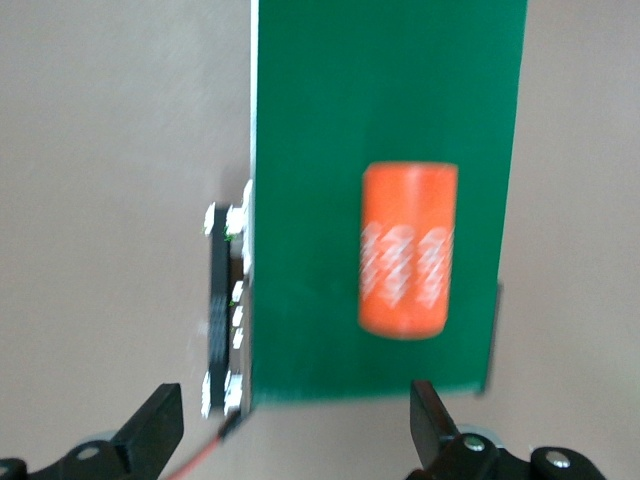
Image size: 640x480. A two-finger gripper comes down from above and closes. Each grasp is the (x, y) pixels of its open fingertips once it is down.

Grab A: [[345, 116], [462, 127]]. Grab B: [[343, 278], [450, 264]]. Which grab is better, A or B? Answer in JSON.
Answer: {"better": "B", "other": "misses"}

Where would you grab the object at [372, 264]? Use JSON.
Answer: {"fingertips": [[343, 253], [454, 251]]}

